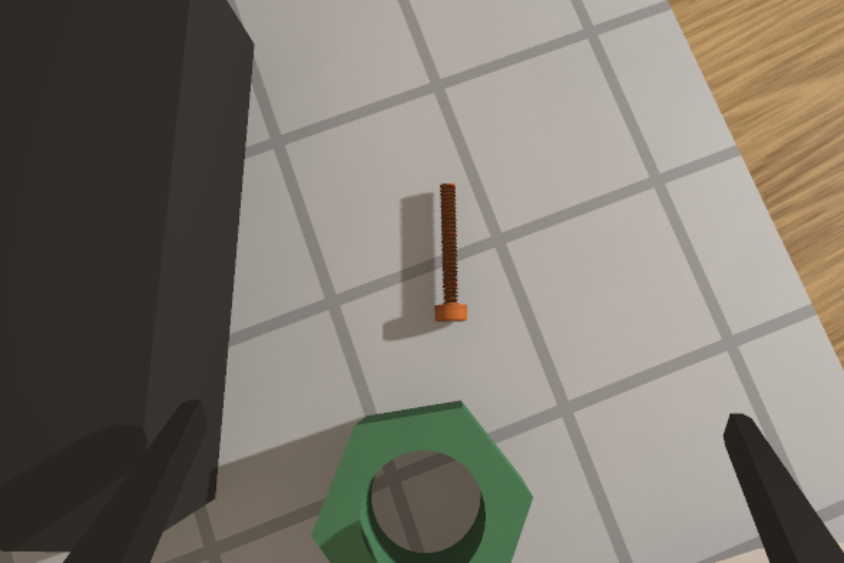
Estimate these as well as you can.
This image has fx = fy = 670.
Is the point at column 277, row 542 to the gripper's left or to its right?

left

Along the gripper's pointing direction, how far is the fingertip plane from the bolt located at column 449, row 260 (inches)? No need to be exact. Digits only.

2

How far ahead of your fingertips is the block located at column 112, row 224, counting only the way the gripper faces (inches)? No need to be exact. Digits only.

1

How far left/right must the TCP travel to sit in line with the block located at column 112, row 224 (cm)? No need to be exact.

6 to the left

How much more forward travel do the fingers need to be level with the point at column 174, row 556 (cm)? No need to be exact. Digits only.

1

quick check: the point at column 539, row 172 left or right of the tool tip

right

